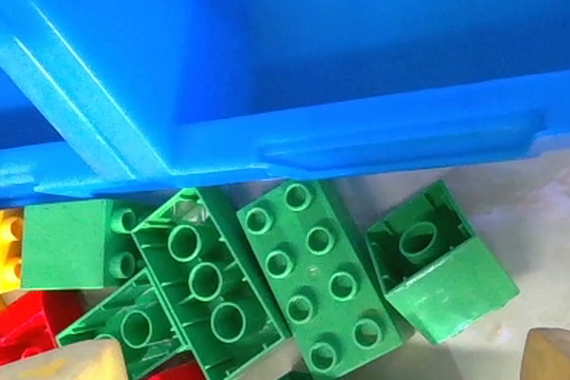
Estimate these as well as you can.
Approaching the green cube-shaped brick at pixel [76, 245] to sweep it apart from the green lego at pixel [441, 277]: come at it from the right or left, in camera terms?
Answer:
Right
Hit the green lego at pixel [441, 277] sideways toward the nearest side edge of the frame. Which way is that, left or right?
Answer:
Right
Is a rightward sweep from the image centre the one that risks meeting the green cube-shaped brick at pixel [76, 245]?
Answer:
No
